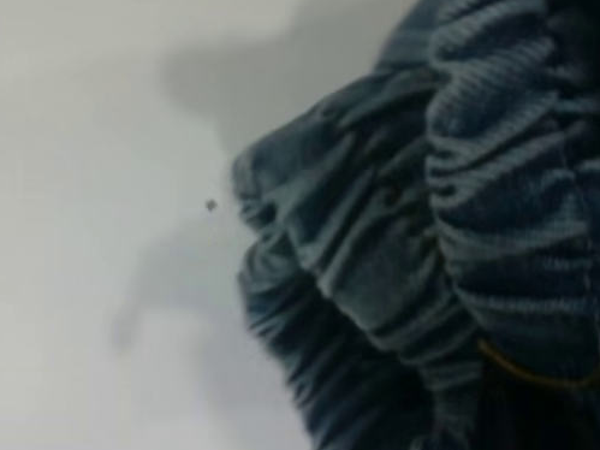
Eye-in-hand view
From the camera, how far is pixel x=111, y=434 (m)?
0.386

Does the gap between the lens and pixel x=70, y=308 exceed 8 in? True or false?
True.

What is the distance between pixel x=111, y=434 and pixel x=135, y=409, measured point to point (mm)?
18

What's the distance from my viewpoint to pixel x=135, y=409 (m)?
0.386

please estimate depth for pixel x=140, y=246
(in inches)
15.2

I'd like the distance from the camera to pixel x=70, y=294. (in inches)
15.3

